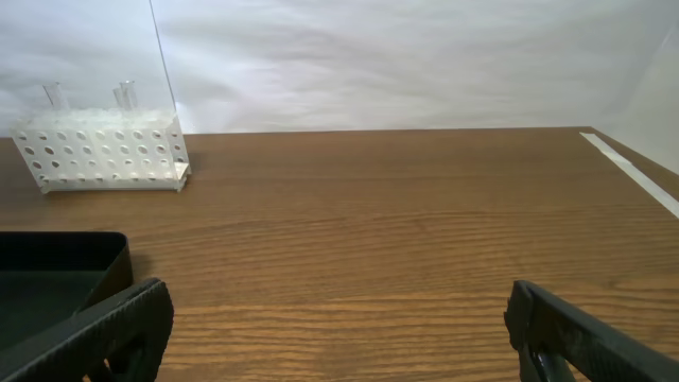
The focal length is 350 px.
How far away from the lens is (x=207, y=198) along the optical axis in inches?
17.59

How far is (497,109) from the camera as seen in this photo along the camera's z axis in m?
0.629

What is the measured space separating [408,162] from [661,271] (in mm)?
310

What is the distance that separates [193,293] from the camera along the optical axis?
315 mm

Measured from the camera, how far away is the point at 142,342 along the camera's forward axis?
8.7 cm

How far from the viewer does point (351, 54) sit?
1.838 feet

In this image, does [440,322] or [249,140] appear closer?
[440,322]

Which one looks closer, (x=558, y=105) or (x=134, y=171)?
(x=134, y=171)

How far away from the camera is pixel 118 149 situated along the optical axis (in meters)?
0.426

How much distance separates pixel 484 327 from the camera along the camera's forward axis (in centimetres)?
28.8

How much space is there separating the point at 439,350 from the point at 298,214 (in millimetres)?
218

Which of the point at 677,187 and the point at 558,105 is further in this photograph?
the point at 558,105

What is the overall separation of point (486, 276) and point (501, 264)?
0.027 m

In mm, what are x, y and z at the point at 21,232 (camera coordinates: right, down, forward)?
(-295, 36, 322)

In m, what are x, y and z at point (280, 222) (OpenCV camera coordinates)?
(-0.067, 0.033, 0.406)

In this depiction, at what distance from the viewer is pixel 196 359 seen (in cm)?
26.2

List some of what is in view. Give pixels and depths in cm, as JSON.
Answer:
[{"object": "rack", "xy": [103, 154], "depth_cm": 43.0}]

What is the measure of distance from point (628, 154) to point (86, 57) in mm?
884
